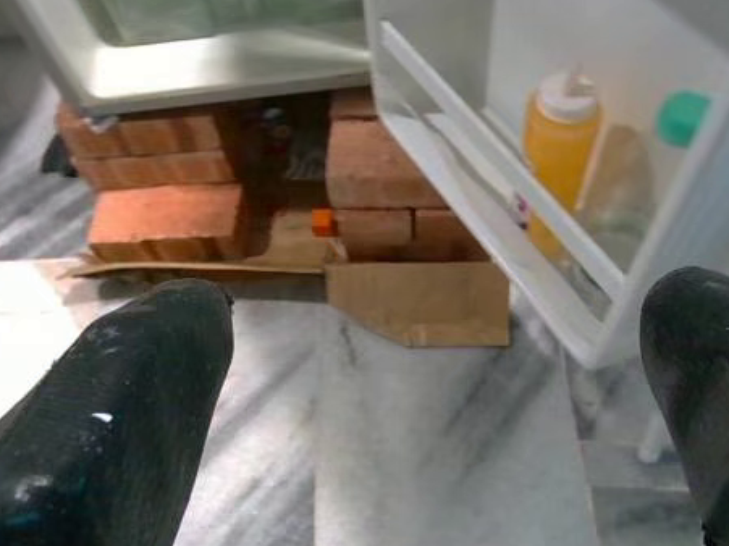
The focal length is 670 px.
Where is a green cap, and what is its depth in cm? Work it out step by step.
Location: (679, 115)
Opposite edges: (667, 144), (691, 91)
Apparent span = sqrt((691 - 667)^2 + (144 - 91)^2) = 58 px
True span ≈ 3.3 cm
Distance from the camera = focal length * true span / apparent span = 670 * 3.3 / 58 = 38.1 cm
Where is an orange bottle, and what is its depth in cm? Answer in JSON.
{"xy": [564, 136], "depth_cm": 44.1}
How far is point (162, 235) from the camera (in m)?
0.875
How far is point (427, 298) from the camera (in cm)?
84.1
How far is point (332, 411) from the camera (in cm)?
81.7
